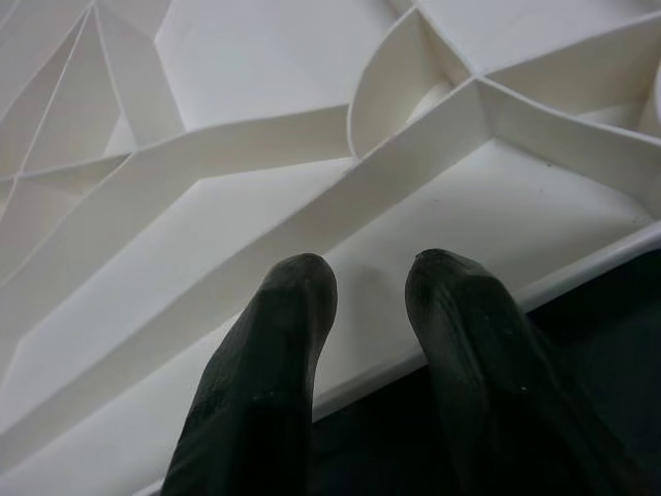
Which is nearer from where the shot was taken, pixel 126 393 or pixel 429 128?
pixel 429 128

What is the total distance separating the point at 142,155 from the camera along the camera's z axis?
17.3cm

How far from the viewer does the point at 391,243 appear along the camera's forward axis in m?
0.136

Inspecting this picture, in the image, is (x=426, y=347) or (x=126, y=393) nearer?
(x=426, y=347)

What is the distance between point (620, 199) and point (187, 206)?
161 mm

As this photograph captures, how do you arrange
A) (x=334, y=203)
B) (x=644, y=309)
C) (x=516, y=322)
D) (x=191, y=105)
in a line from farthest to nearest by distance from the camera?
1. (x=191, y=105)
2. (x=334, y=203)
3. (x=644, y=309)
4. (x=516, y=322)

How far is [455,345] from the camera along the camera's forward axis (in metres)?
0.066

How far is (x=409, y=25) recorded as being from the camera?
0.129 m

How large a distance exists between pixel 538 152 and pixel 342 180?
0.193 feet

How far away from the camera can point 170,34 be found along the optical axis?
22.8 centimetres

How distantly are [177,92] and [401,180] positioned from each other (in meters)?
0.142

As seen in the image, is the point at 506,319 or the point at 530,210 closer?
the point at 506,319

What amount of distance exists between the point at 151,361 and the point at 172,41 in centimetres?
16.8

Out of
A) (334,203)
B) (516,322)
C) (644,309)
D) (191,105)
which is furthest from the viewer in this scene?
(191,105)

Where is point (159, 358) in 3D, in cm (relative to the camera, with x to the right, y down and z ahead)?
(-6.9, 4.4, 16.7)

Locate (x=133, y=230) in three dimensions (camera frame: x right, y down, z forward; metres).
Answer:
(-0.093, -0.007, 0.197)

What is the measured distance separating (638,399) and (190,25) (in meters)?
0.246

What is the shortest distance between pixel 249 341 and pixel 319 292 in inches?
0.89

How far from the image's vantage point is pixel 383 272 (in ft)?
0.433

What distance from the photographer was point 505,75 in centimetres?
11.5

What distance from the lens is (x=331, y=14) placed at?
172mm

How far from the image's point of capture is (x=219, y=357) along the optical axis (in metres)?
0.068

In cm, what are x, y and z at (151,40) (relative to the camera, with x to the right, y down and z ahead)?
(-10.1, -11.5, 23.2)
